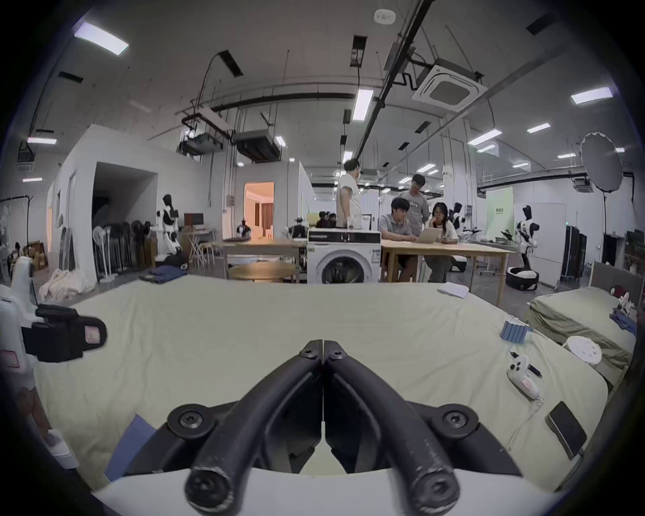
Operator: camera to pixel (459, 326) distance pls
a) 0.21 m
b) 0.51 m
c) 0.33 m
Robot: b
Operator: camera to pixel (199, 145) distance pls
a) 8.94 m
b) 4.23 m
Robot: b
Operator: camera to pixel (439, 118) distance pls
a) 4.86 m
b) 16.65 m
c) 11.04 m
d) 7.32 m
Robot: a
Operator: camera to pixel (262, 365) distance pls
a) 0.37 m
b) 0.98 m
c) 0.23 m
d) 0.60 m
Robot: a
